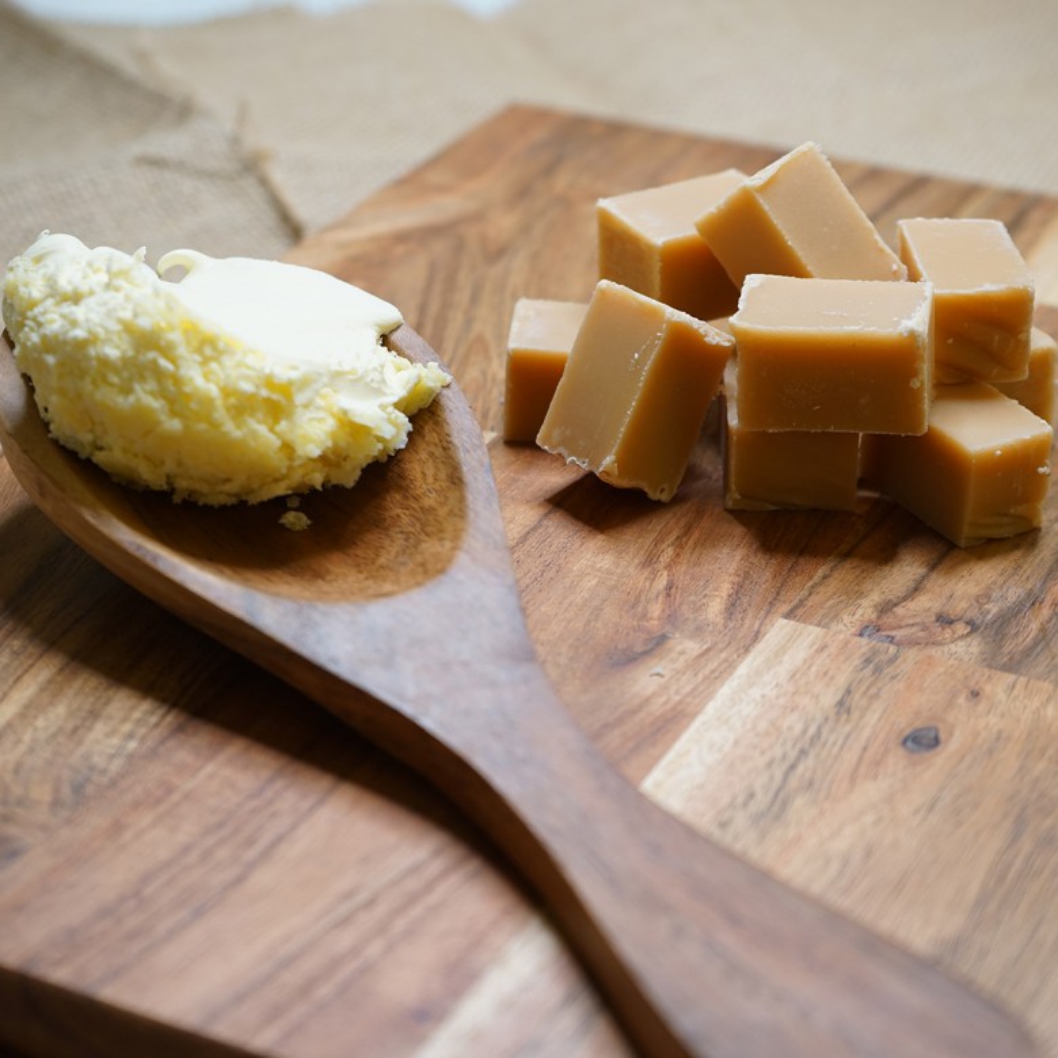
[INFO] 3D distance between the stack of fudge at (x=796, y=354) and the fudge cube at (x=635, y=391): 22 mm
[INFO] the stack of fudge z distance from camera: 283 mm
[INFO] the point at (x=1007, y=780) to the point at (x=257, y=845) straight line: 83 mm
